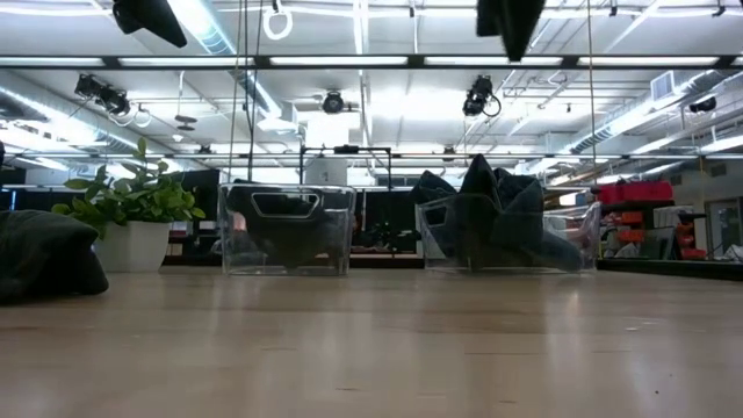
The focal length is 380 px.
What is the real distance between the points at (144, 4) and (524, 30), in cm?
37.9
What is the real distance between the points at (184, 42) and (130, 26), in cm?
11.9
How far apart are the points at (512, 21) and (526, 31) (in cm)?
1.4
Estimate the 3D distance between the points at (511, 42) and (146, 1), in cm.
37.2
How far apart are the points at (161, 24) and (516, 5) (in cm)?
35.9
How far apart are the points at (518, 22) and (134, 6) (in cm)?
37.8
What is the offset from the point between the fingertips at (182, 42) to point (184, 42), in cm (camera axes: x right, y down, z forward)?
0.0, -0.1, 0.2
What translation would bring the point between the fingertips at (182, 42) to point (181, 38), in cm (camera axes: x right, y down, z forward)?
0.1, -0.2, -0.5
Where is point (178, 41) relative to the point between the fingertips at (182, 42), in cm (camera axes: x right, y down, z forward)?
-0.2, 0.2, -0.7
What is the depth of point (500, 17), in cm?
32.8
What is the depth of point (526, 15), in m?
0.286
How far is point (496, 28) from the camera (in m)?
0.400
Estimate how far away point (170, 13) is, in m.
0.410
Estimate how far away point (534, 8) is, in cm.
28.4
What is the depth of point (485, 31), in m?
0.402
